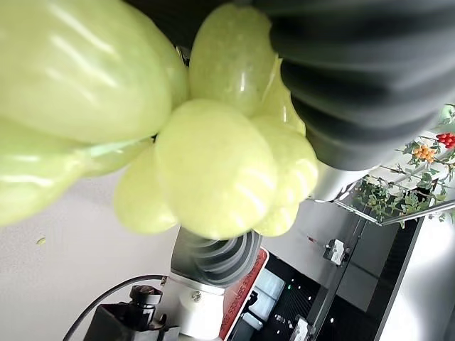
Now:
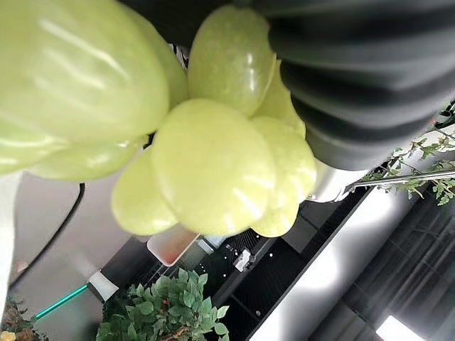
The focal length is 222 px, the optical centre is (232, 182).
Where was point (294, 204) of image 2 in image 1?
on the gripper
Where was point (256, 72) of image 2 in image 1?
moved
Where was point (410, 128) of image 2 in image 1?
on the gripper
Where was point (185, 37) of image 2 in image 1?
on the gripper
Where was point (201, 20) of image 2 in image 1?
on the gripper
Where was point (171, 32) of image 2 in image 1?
on the gripper
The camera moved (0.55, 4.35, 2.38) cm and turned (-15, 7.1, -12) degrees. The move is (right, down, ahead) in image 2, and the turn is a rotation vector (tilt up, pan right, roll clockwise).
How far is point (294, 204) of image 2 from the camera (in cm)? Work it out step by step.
In image 1: it moves with the camera, so can't triangulate
Depth by eye ≈ 7.3 cm
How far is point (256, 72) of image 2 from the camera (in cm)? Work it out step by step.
In image 1: it moved, so can't triangulate
Depth by eye ≈ 6.5 cm
